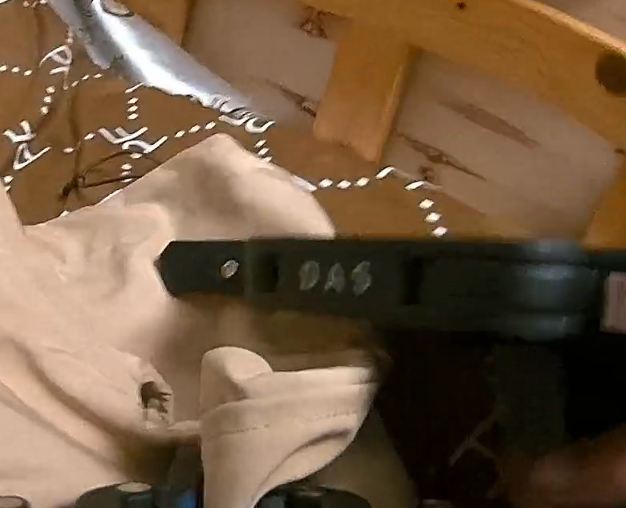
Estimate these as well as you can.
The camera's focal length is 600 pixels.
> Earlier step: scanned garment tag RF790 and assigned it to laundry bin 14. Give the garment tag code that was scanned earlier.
RF790
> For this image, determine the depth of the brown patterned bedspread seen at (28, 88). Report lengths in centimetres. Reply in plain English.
I'd estimate 32.9 cm.
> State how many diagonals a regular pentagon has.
Five diagonals
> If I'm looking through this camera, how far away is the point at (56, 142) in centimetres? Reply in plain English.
I'd say 31.4 cm.
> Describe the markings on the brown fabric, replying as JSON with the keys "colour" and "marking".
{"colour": "white", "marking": "dotted lines of small diamonds, with some letter-like shapes"}
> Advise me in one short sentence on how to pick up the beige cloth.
Pinch a raised fold of the cloth and lift it slowly so it doesn't snag.
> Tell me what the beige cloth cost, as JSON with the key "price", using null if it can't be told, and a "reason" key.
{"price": null, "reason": "The price can't be told from the photo."}
